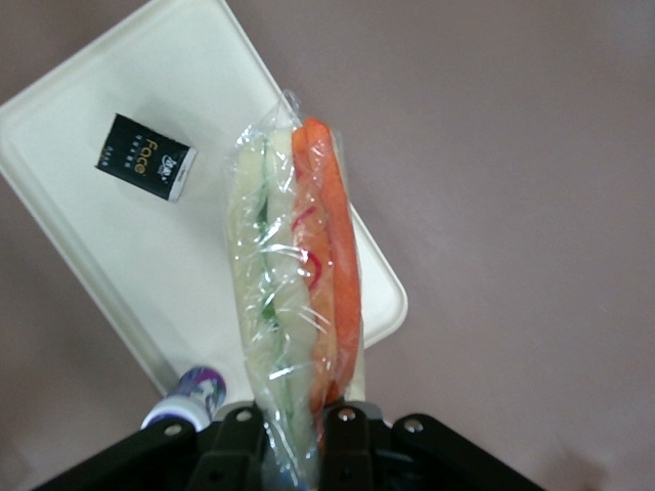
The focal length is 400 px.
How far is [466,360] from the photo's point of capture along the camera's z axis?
41.2 cm

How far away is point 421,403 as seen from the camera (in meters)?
0.418

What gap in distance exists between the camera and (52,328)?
40.8 cm

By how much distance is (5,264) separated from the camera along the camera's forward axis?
0.399 meters

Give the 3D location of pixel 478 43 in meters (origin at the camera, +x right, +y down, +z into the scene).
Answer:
(0.138, -0.191, 0.369)

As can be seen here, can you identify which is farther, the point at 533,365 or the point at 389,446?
the point at 533,365

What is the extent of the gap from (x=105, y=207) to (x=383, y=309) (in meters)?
0.295

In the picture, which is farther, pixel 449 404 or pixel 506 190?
pixel 449 404

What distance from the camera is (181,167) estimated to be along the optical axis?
0.357m

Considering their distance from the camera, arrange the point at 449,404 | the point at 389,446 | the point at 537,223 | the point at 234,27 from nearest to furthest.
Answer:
1. the point at 389,446
2. the point at 234,27
3. the point at 537,223
4. the point at 449,404

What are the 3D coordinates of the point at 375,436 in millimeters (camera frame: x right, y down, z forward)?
(11, 49, 100)

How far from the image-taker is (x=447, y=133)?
38.0 cm

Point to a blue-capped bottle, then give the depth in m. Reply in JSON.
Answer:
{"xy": [188, 393], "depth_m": 0.360}

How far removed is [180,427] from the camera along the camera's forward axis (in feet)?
0.345

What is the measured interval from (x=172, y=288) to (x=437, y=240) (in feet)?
0.893

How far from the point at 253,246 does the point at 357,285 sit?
0.039 m

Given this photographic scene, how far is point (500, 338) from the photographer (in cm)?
40.8

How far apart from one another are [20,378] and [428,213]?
1.513ft

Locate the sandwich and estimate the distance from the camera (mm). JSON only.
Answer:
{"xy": [296, 297], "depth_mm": 128}
